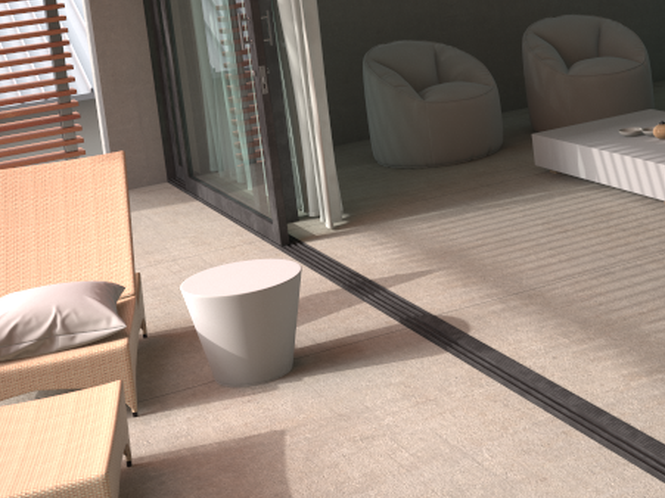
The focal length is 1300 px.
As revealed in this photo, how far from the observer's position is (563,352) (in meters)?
5.06

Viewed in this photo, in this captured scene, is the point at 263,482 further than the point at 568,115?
No

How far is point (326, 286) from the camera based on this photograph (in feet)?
21.2

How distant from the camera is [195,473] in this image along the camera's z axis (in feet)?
15.0

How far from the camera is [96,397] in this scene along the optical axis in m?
4.58

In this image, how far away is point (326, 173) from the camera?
742cm

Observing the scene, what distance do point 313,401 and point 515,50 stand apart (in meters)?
5.87

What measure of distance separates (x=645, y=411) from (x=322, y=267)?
2.56 meters

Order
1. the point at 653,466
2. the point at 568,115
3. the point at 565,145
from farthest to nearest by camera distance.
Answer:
the point at 568,115, the point at 565,145, the point at 653,466

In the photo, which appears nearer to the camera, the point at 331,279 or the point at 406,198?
the point at 331,279

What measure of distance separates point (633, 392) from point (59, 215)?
8.69 ft

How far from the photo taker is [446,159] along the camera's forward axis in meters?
8.64

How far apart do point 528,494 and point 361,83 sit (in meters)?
6.18

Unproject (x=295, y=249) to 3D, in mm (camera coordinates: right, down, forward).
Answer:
(-193, -2, 7165)

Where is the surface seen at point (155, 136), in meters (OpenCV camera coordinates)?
(-1.24, -0.80, 9.42)

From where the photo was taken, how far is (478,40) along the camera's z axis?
10167 mm

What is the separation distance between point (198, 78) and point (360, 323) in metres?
2.96

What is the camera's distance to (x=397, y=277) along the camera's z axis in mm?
6346

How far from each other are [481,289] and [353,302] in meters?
0.60

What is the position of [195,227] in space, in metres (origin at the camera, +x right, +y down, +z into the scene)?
(-0.81, -0.14, 8.03)

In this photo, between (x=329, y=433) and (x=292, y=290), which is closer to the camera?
(x=329, y=433)

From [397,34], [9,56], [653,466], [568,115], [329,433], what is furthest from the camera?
[9,56]

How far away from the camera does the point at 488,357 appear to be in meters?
5.13
